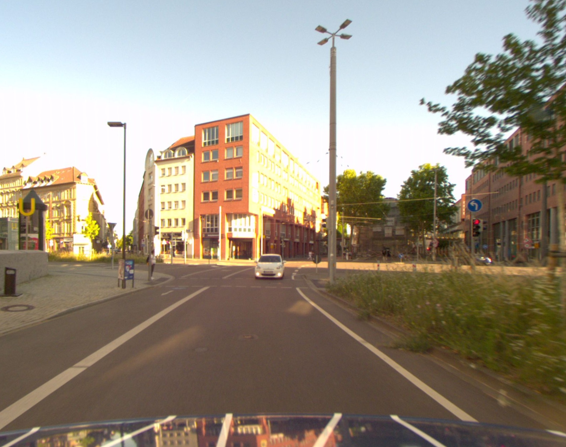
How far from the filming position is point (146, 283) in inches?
628

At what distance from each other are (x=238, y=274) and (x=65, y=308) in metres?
13.6

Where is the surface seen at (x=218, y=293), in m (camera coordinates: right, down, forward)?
(-2.69, 2.84, 12.68)

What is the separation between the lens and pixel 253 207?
166 ft

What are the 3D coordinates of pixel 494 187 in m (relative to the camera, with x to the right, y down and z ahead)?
(37.97, -6.16, 67.90)

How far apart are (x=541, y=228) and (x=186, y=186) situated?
49.3 meters

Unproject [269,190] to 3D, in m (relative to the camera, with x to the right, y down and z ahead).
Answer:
(-2.90, -5.73, 57.65)

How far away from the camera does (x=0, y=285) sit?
9698 millimetres

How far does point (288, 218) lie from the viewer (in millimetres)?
68386

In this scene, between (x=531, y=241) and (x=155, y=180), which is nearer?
(x=531, y=241)

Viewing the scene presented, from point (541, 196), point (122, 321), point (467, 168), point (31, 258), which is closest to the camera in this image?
point (467, 168)

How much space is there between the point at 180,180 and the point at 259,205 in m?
14.2

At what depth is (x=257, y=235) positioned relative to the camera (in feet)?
172

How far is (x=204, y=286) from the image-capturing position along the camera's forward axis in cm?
1557

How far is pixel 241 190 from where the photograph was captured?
50959 mm

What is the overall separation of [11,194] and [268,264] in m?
80.6

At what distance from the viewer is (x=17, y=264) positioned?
11488mm

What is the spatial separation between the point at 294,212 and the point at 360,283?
6317cm

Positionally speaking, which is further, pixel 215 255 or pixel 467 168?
pixel 215 255

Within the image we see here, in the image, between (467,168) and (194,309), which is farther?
(194,309)

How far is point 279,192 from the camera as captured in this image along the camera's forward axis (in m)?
63.1

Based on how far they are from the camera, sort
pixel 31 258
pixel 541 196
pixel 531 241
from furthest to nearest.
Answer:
pixel 541 196, pixel 531 241, pixel 31 258

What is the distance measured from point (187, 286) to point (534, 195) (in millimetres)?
51156
